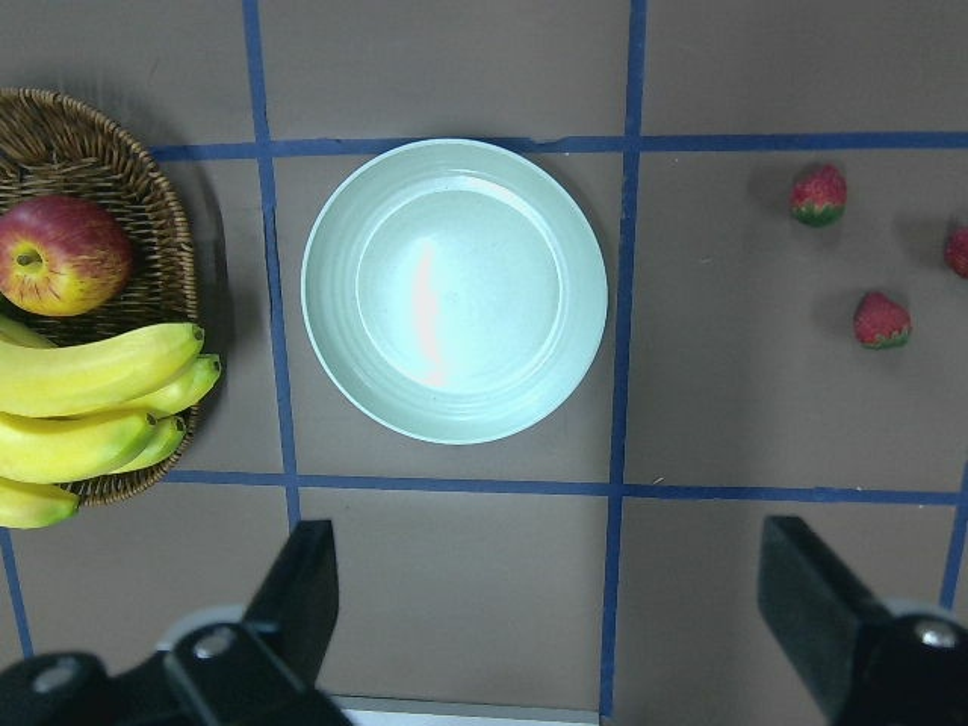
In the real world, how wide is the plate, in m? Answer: about 0.198 m
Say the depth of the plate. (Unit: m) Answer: about 0.472 m
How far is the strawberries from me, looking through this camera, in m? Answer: about 0.437 m
